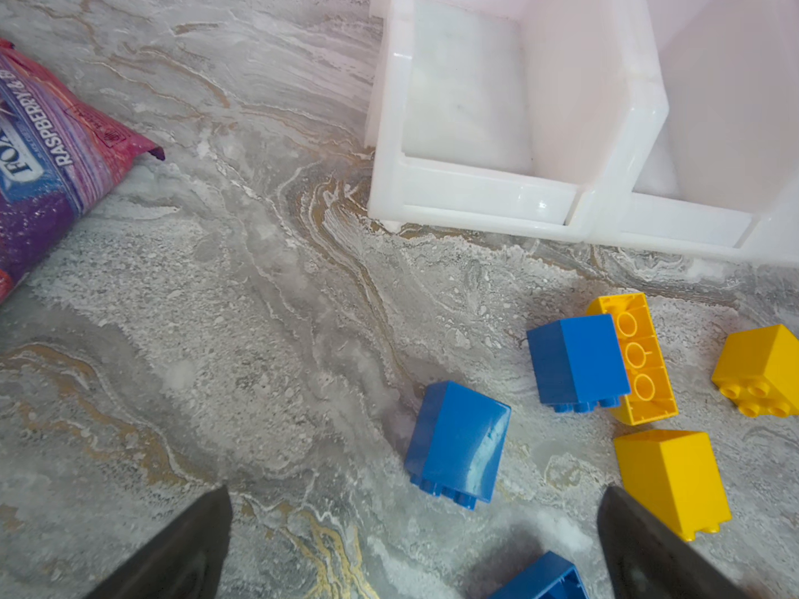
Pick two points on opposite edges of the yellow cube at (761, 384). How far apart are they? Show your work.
Actual size ≈ 5.4 cm
Opposite edges: (752, 417), (779, 325)
Size in the image = √((779 - 752)² + (417 - 325)²) = 96 px
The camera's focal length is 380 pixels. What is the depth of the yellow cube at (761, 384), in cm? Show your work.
Distance = focal length × actual size / size in the image = 380 × 5.4 / 96 = 21.4 cm
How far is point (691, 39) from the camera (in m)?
0.277
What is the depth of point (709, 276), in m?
0.266
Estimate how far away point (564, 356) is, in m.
0.188
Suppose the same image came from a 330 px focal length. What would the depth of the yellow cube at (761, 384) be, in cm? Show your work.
Distance = focal length × actual size / size in the image = 330 × 5.4 / 96 = 18.6 cm
